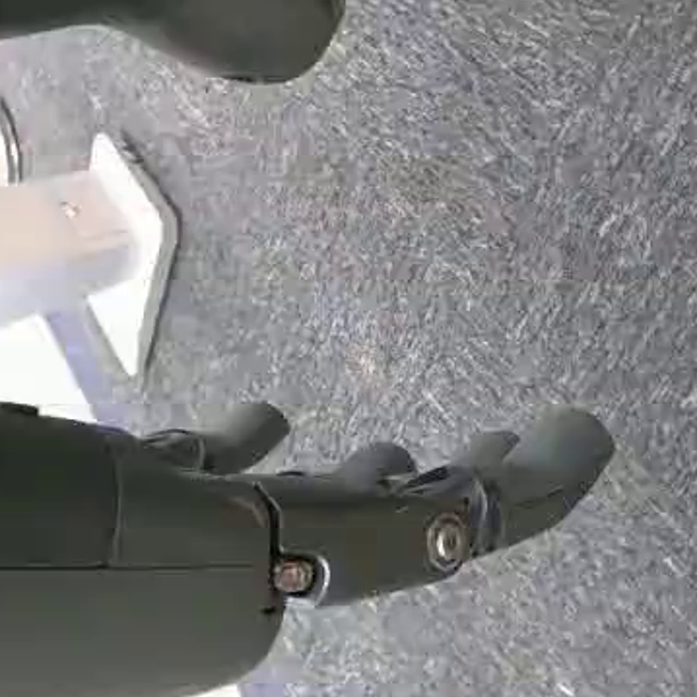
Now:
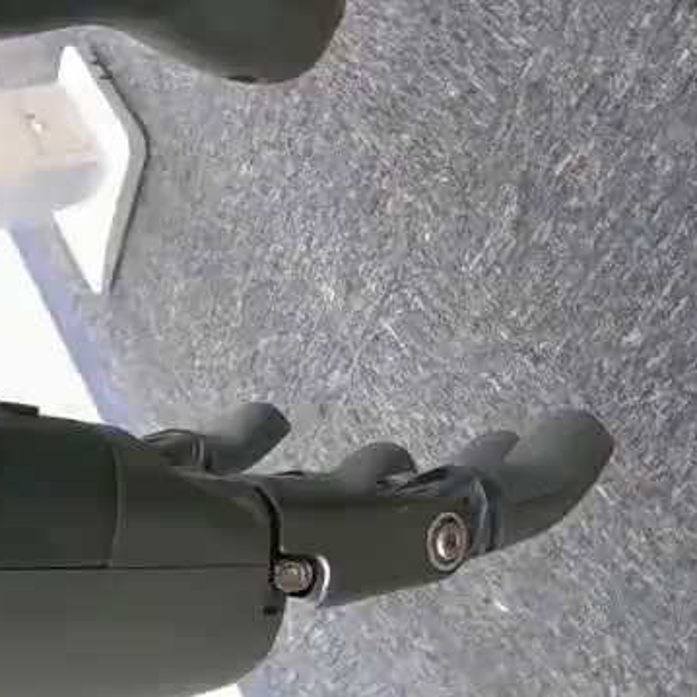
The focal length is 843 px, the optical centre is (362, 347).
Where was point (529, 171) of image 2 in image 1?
[572, 233]
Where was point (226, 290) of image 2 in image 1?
[262, 366]
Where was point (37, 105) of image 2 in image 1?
[70, 192]
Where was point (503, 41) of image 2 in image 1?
[538, 105]
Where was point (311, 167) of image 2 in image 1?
[345, 240]
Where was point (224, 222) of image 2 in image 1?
[258, 298]
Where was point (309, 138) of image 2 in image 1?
[343, 211]
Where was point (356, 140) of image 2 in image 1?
[390, 211]
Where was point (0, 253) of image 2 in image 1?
[35, 339]
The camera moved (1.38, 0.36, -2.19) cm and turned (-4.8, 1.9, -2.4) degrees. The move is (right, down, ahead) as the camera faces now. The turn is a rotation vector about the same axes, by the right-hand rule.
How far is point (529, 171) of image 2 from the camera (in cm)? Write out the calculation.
In image 1: (572, 233)
Lens distortion: small
Corrected for the turn = (572, 233) rotated by (4.8, -1.9, 2.4) degrees = (551, 170)
Disparity in x = 551 - 529 = 22 px
Pixels from centre = 551 - 362 = 189 px
Depth = (focal length * move right - pixels from centre * move ahead) / disparity = (843 * 1.38 - 189 * (-2.19)) / 22 = (1163.34 - (-413.91)) / 22 = 1577.25 / 22 = 71.7 cm
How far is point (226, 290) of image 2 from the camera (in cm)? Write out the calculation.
In image 1: (262, 366)
Lens distortion: small
Corrected for the turn = (262, 366) rotated by (4.8, -1.9, 2.4) degrees = (234, 290)
Disparity in x = 234 - 226 = 8 px, too small to triangulate
Depth ≈ 113.6 cm
